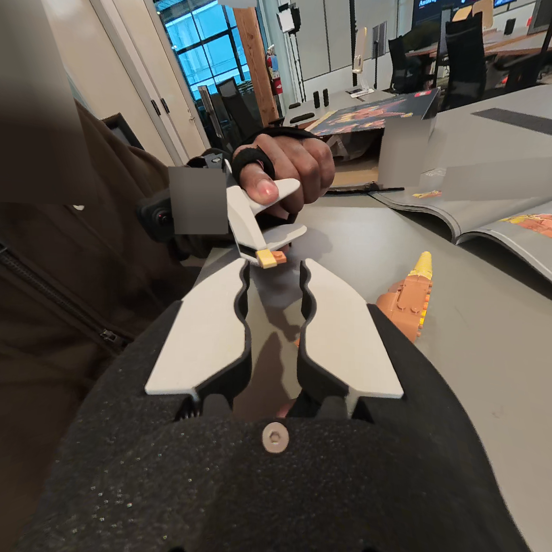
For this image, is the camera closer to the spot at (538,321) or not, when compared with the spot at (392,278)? Yes
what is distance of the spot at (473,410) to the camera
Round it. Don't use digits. Six inches
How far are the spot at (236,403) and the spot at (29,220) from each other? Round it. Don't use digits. Nine inches
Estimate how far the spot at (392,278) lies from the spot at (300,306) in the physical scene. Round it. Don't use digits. Four inches
